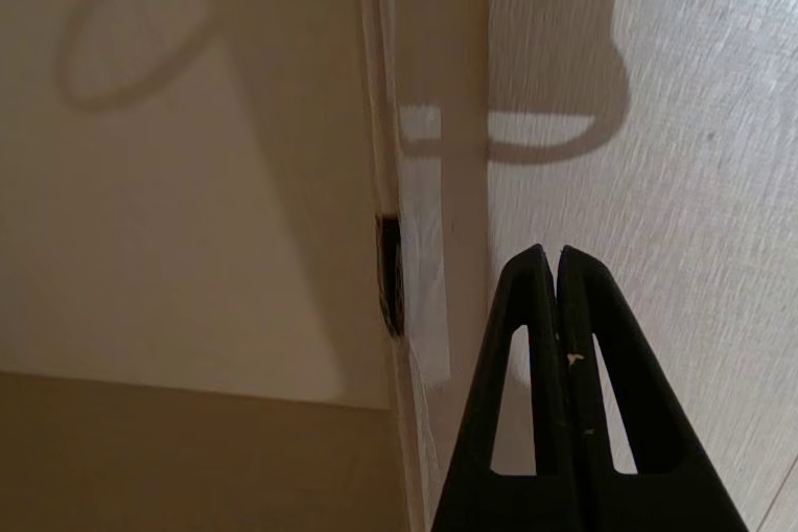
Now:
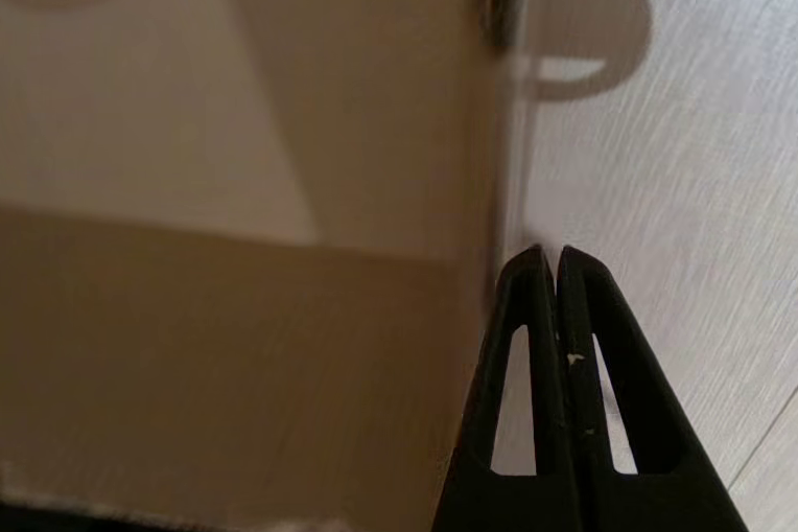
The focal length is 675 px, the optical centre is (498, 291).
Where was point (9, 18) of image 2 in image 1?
[115, 235]
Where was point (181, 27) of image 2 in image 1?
[247, 242]
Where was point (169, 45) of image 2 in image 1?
[237, 254]
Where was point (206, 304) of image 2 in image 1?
[255, 457]
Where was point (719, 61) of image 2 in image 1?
[667, 263]
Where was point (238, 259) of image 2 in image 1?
[281, 415]
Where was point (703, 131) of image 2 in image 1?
[660, 313]
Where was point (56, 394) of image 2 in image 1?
out of view
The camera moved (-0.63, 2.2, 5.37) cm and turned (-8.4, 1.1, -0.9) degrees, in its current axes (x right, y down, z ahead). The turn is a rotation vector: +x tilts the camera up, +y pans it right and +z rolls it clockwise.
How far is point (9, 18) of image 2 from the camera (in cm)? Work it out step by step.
In image 1: (115, 235)
Lens distortion: small
Corrected for the turn = (115, 235) rotated by (8.4, -1.1, 0.9) degrees = (90, 126)
Shift in y = 126 − 18 = 108 px
Pixels from centre = 126 − 291 = -165 px
Depth = (focal length × move down − pixels from centre × move ahead) / shift = (675 × 2.2 − (-165) × 5.37) / 108 = (1485 − (-886.05)) / 108 = 2371.05 / 108 = 22.0 cm
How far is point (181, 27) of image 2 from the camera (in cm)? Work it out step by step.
In image 1: (247, 242)
Lens distortion: small
Corrected for the turn = (247, 242) rotated by (8.4, -1.1, 0.9) degrees = (228, 136)
Shift in y = 136 − 27 = 109 px
Pixels from centre = 136 − 291 = -155 px
Depth = (focal length × move down − pixels from centre × move ahead) / shift = (675 × 2.2 − (-155) × 5.37) / 109 = (1485 − (-832.35)) / 109 = 2317.35 / 109 = 21.3 cm
